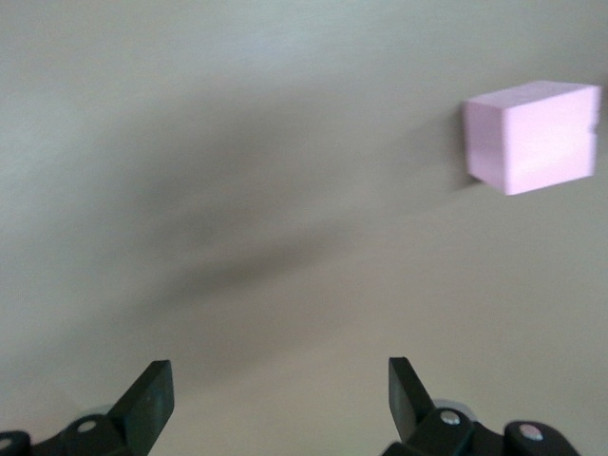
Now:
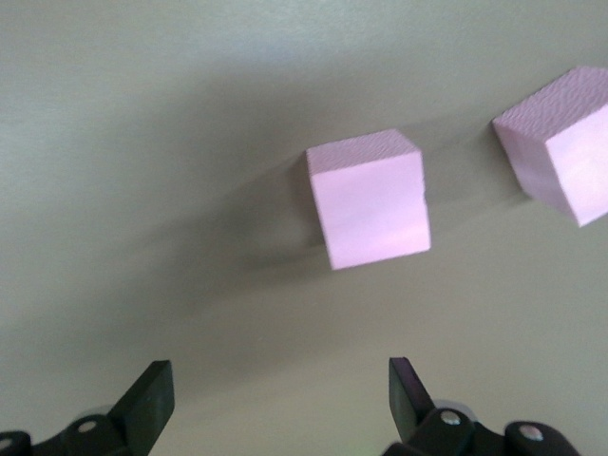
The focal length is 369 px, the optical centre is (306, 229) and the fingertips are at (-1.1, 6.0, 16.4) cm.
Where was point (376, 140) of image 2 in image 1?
[535, 87]
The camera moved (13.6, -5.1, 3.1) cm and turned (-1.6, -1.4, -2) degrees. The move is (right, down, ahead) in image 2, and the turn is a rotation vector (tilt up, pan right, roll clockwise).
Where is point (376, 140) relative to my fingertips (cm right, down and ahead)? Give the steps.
Match in image 1: (535, 87)
Lens distortion: small
Without the rotation = (535, 87) rotated by (1.6, 1.4, 2) degrees = (555, 81)
Disparity in x = 555 − 376 = 179 px
Pixels from centre = 555 − 306 = 249 px
Depth = (focal length × move right − pixels from centre × move ahead) / disparity = (369 × 13.6 − 249 × 3.1) / 179 = (5018.4 − 771.9) / 179 = 4246.5 / 179 = 23.7 cm
Right of the camera = (x − centre x) × depth / focal length = (376 − 306) × 23.7 / 369 = 4.5 cm
Down from the camera = (y − centre y) × depth / focal length = (140 − 229) × 23.7 / 369 = -5.7 cm
From the fingertips = (right, down, depth) − fingertips = (4.5, -5.7, 23.7) − (-1.1, 6.0, 16.4) = (5.6, -11.7, 7.3) cm
Between the fingers? no
